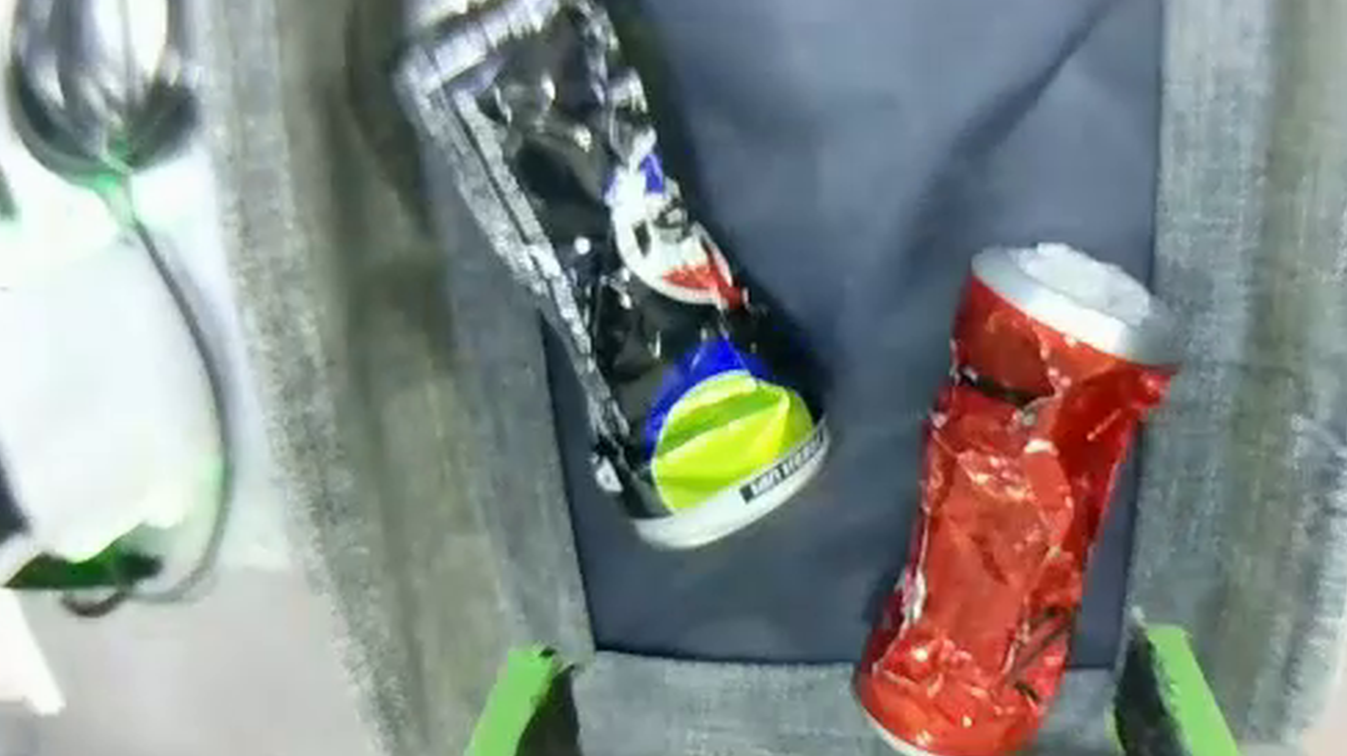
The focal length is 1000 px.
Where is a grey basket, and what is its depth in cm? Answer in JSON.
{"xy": [1293, 241], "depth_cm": 20.3}
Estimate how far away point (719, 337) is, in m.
0.226
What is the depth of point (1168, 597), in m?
0.266
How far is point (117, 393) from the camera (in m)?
0.379
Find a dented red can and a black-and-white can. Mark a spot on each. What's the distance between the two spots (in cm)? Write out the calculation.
Dented red can: pixel (1011, 514), depth ≈ 21.0 cm
Black-and-white can: pixel (627, 324), depth ≈ 22.3 cm
Difference in the image plane ≈ 9.4 cm
Depth difference = 22.3 - 21.0 = 1.3 cm
Total distance = √(difference in the image plane² + depth difference²) = √(9.4² + 1.3²) = 9.5 cm
